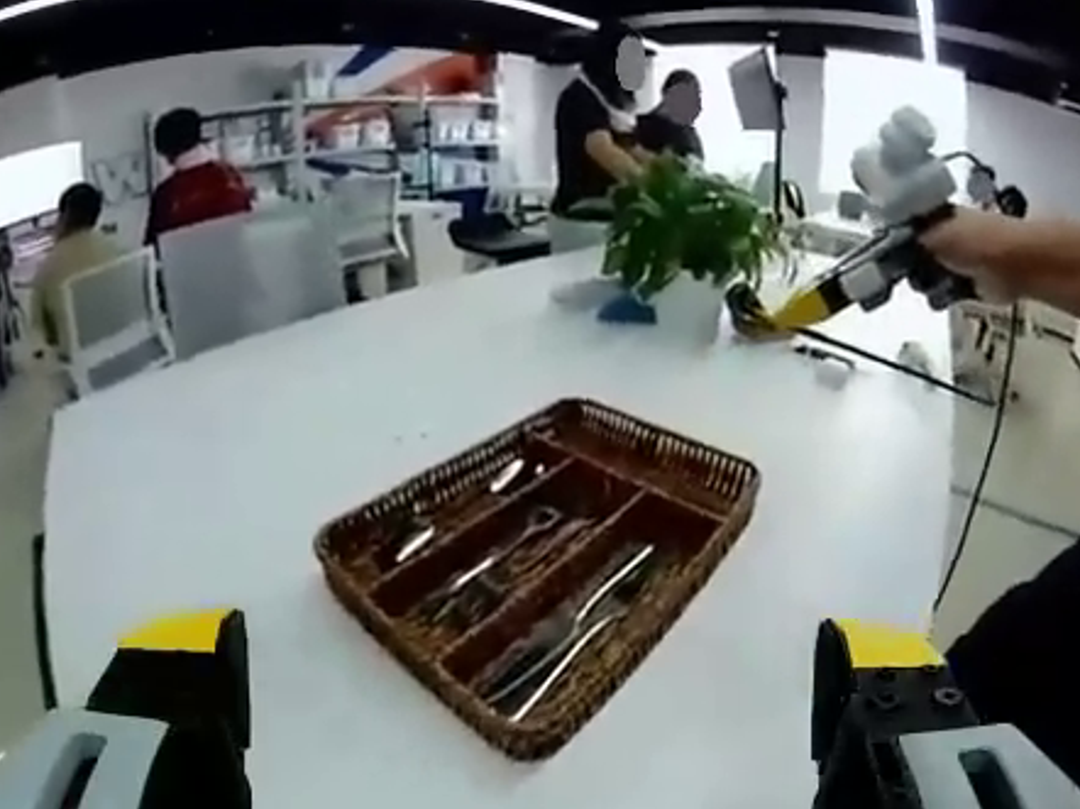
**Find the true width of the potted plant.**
Approx. 10.2 in

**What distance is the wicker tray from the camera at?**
Approx. 20.5 in

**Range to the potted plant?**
Approx. 32.4 in

